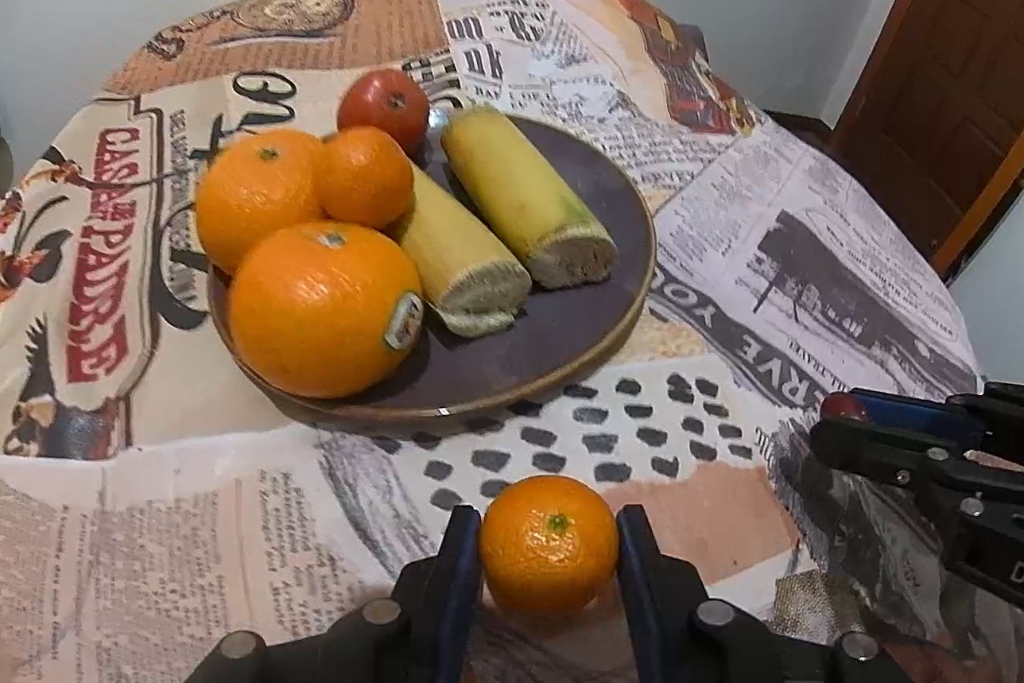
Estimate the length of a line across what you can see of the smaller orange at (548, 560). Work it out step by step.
Physical size ≈ 3.2 cm
Opposite edges: (548, 475), (548, 613)
Apparent size = 613 - 475 = 138 px
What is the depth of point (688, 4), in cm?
111.5
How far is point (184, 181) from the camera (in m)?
0.22
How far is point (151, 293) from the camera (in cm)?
16.1
